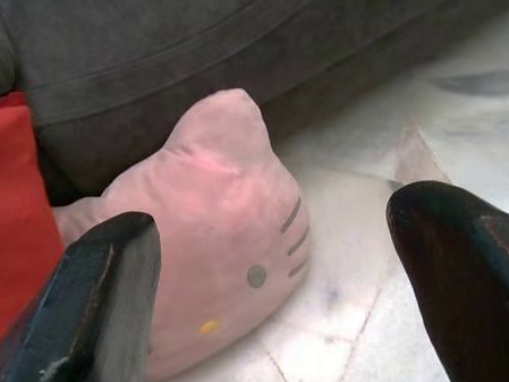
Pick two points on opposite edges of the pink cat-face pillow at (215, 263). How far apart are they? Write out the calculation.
Real size: about 30.0 cm
Endpoints: (150, 156), (254, 328)
Apparent size = sqrt((254 - 150)^2 + (328 - 156)^2) = 201 px
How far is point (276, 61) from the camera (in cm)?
62.1
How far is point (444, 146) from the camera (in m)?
0.84
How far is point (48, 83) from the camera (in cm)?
50.4
